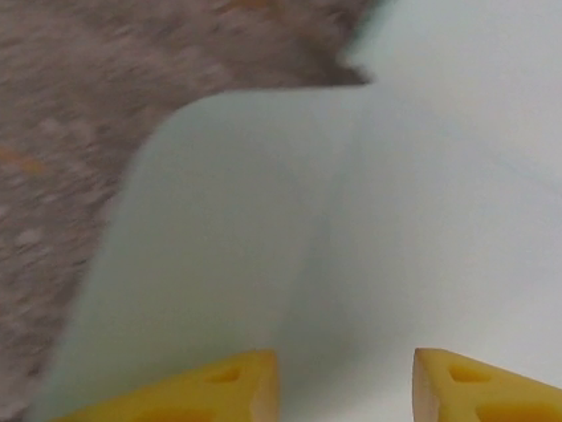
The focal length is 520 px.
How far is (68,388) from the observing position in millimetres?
115

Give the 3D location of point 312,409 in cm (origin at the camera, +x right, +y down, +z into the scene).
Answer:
(0.8, 4.7, 12.5)

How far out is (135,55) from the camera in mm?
111

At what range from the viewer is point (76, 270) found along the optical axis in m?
0.11

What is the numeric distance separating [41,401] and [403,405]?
0.08 meters

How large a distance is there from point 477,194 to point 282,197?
50 millimetres

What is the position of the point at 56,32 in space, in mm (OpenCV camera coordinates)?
(-45, -36, 108)

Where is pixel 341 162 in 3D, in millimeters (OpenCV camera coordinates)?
(14, -11, 121)

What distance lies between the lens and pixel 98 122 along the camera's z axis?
0.11 metres

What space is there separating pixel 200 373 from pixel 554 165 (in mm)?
104

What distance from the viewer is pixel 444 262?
0.418 ft

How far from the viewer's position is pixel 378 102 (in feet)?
0.40

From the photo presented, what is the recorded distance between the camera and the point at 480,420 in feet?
0.22

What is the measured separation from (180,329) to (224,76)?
0.06 metres

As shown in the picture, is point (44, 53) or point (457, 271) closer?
point (44, 53)

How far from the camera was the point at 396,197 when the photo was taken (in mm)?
124

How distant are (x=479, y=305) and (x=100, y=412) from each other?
0.09 metres

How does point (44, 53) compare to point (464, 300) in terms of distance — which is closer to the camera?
point (44, 53)

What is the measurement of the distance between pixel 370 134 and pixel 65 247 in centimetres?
7.1

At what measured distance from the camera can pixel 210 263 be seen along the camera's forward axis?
0.12 meters
